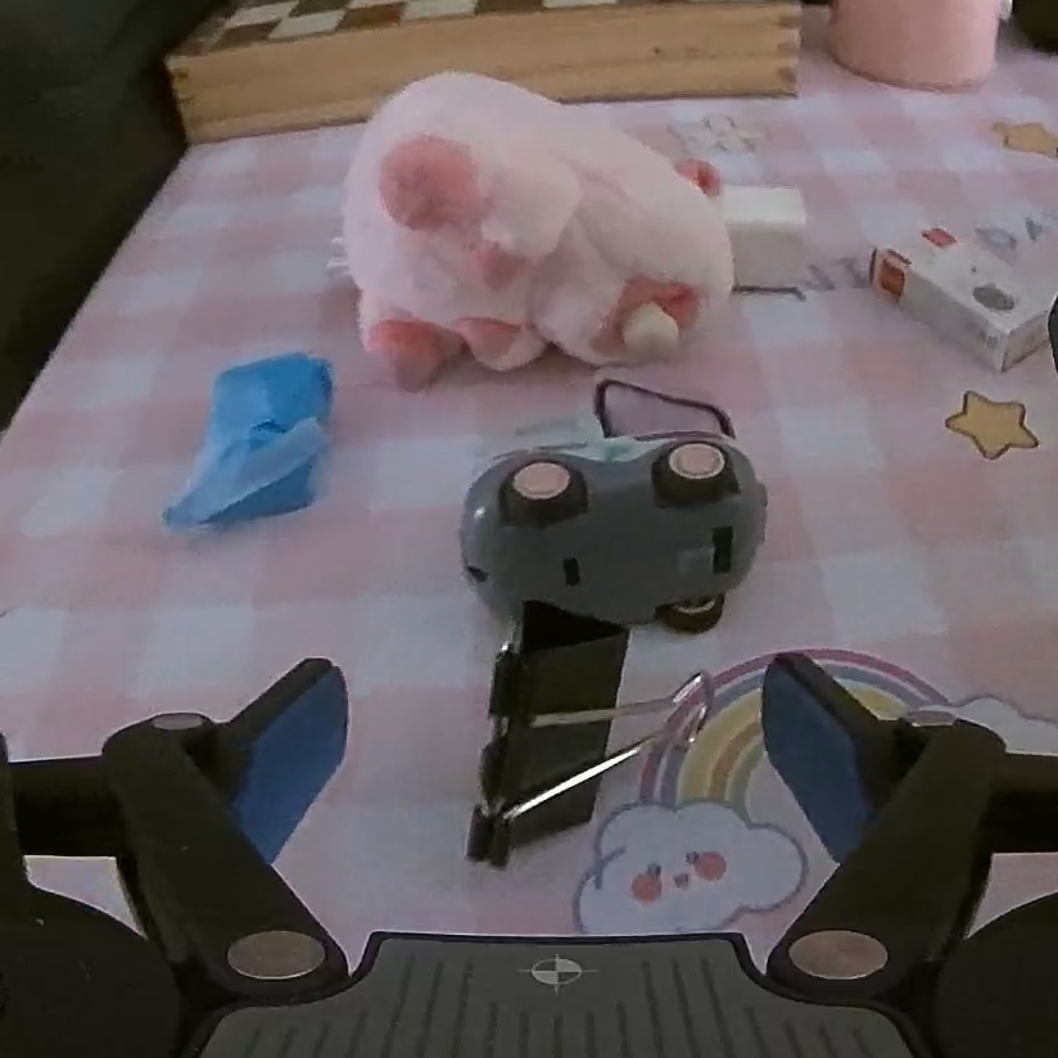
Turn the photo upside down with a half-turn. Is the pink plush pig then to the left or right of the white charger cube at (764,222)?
right
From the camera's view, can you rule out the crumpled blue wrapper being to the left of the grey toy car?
no
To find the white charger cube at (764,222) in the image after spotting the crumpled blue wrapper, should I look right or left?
right
